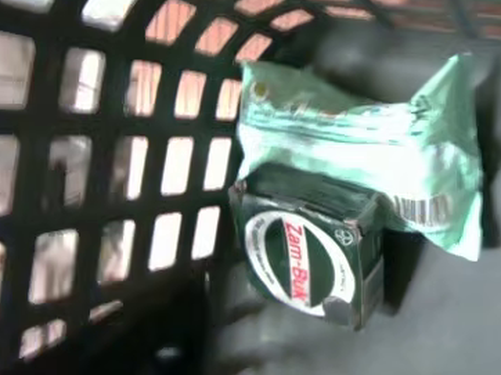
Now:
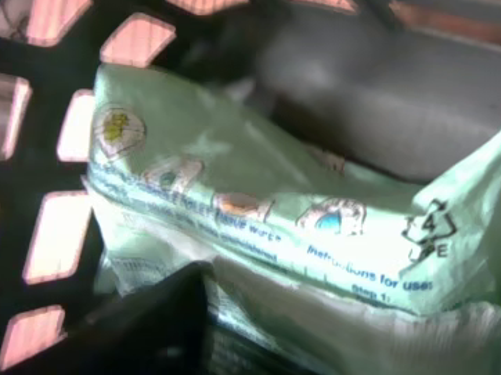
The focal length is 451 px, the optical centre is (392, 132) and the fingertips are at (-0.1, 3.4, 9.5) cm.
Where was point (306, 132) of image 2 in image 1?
[350, 88]
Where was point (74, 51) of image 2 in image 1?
[224, 58]
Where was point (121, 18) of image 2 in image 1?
[247, 37]
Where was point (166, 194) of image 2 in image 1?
[292, 116]
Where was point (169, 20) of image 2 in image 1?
[269, 35]
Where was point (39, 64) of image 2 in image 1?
[210, 65]
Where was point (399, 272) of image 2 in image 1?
[408, 129]
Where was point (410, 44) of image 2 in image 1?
[401, 35]
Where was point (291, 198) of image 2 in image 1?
[355, 108]
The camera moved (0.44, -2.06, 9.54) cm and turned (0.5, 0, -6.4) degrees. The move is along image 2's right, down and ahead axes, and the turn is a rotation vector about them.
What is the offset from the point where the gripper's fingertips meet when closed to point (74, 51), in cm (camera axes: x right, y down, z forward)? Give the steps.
In image 1: (224, 58)
Lens distortion: small
Without the rotation = (224, 58) rotated by (-0.5, 0, 6.4) degrees = (233, 44)
Shift in x = 233 - 74 = 159 px
Pixels from centre = 233 - 392 = -159 px
Depth = (focal length * move right - pixels from centre * move ahead) / shift = (451 * 0.44 - (-159) * 9.54) / 159 = (198.44 - (-1516.86)) / 159 = 1715.3 / 159 = 10.8 cm
Right of the camera = (x - centre x) * depth / focal length = (74 - 392) * 10.8 / 451 = -7.6 cm
Down from the camera = (y - centre y) * depth / focal length = (51 - 132) * 10.8 / 451 = -1.9 cm
Offset = (right, down, depth) - fingertips = (-7.6, -1.9, 10.8) - (-0.1, 3.4, 9.5) = (-7.5, -5.3, 1.3) cm
Between the fingers? no
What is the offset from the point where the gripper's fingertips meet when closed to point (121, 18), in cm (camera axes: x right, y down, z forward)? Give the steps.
In image 1: (247, 37)
Lens distortion: small
Without the rotation = (247, 37) rotated by (-0.5, 0, 6.4) degrees = (259, 26)
Shift in x = 259 - 121 = 138 px
Pixels from centre = 259 - 392 = -133 px
Depth = (focal length * move right - pixels from centre * move ahead) / shift = (451 * 0.44 - (-133) * 9.54) / 138 = (198.44 - (-1268.82)) / 138 = 1467.26 / 138 = 10.6 cm
Right of the camera = (x - centre x) * depth / focal length = (121 - 392) * 10.6 / 451 = -6.4 cm
Down from the camera = (y - centre y) * depth / focal length = (18 - 132) * 10.6 / 451 = -2.7 cm
Offset = (right, down, depth) - fingertips = (-6.4, -2.7, 10.6) - (-0.1, 3.4, 9.5) = (-6.3, -6.1, 1.1) cm
Between the fingers? no
